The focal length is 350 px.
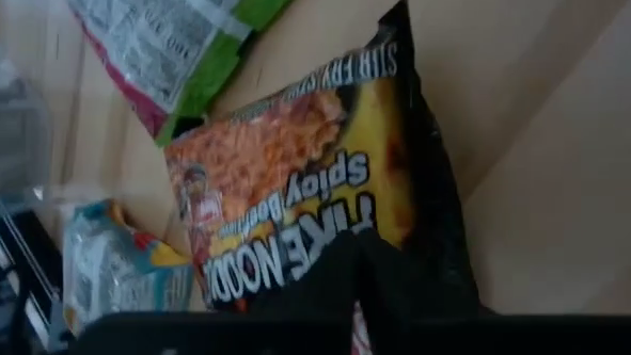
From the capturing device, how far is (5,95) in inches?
12.44

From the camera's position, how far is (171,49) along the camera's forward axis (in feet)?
0.525

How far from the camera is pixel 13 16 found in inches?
12.85

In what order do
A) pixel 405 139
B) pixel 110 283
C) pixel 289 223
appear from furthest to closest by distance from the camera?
1. pixel 110 283
2. pixel 289 223
3. pixel 405 139

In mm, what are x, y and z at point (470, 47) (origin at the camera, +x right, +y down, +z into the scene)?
(53, -45, 117)

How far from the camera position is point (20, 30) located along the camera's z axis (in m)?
0.323

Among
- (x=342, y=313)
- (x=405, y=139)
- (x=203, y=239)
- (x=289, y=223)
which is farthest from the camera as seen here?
(x=203, y=239)

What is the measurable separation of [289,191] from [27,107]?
333 millimetres

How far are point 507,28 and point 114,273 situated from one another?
25.1 centimetres

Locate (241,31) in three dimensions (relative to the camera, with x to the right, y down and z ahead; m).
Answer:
(-0.033, -0.065, 0.156)

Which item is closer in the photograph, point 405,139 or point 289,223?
point 405,139

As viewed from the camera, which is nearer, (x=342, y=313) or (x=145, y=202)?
(x=342, y=313)

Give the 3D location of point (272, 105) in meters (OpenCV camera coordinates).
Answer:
(-0.015, -0.026, 0.124)

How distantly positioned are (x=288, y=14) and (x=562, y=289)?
0.153 meters

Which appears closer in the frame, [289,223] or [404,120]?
[404,120]

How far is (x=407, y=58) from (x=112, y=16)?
0.498 ft

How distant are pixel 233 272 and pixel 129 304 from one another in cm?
12.6

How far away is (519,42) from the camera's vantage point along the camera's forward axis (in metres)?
0.109

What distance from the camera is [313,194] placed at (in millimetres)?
115

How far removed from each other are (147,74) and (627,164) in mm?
194

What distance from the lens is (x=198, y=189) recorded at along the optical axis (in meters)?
0.154

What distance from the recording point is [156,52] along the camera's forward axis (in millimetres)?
164

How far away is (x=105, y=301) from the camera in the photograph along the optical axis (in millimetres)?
236
